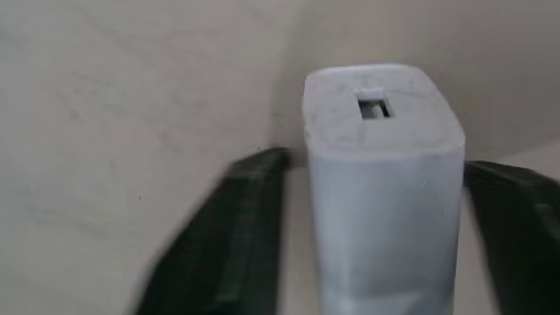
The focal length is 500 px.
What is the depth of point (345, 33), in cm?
9.9
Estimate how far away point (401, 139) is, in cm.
8.1
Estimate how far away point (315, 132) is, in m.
0.083
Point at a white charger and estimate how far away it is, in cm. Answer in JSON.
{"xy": [386, 138], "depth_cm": 8.1}
